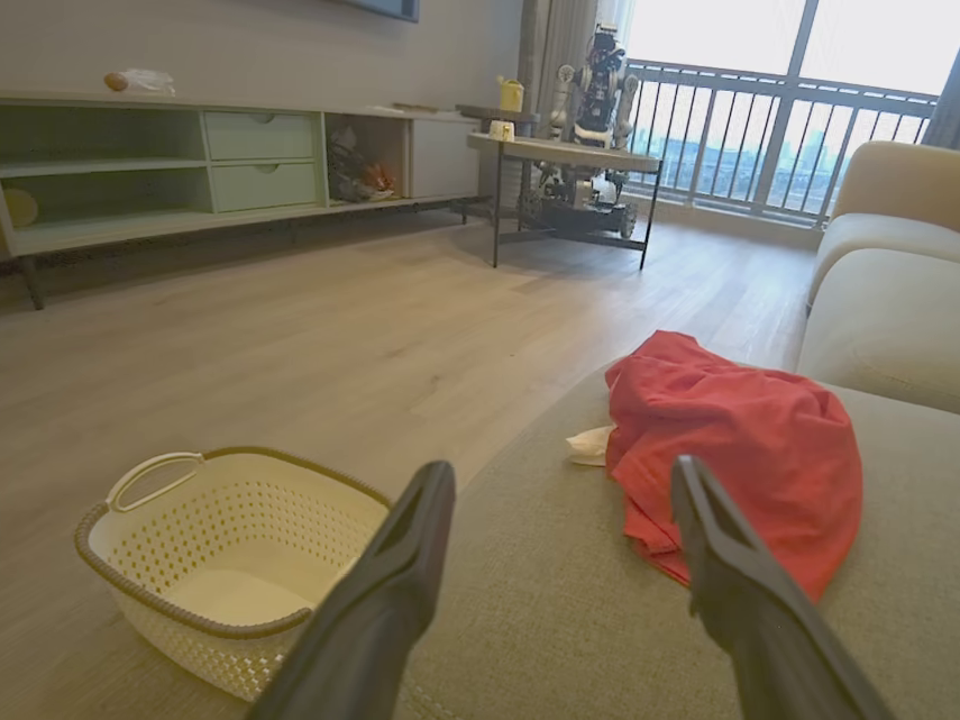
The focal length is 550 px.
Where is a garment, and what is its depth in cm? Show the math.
Location: (738, 449)
Opposite edges: (607, 450), (862, 479)
Apparent size = √((862 - 607)² + (479 - 450)²) = 257 px
Physical size ≈ 15.0 cm
Distance from the camera = focal length · physical size / apparent size = 550 · 15.0 / 257 = 32.1 cm
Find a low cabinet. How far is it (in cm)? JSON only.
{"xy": [177, 158], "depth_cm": 158.2}
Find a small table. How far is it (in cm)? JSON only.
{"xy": [569, 152], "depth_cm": 202.6}
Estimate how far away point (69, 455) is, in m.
0.886
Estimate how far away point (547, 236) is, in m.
2.631
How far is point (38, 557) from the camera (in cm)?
69.6
